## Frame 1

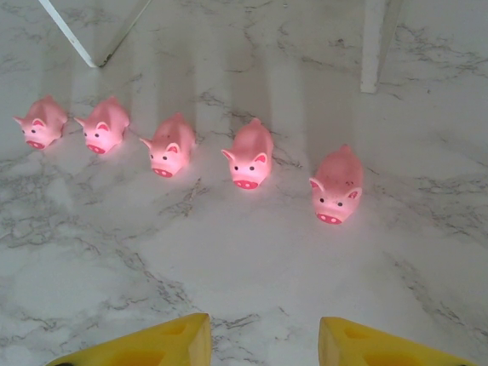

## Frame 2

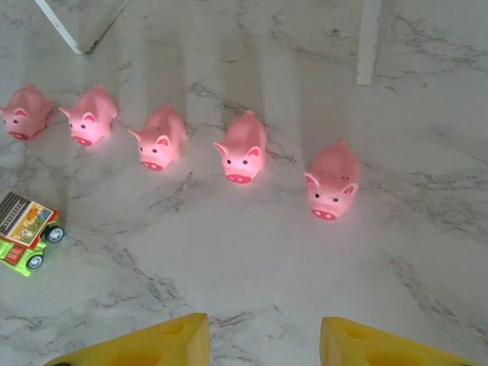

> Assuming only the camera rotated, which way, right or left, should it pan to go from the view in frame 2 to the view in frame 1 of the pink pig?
Right.
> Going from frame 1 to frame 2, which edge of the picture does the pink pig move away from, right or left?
Left.
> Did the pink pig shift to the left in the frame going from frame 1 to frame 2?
No.
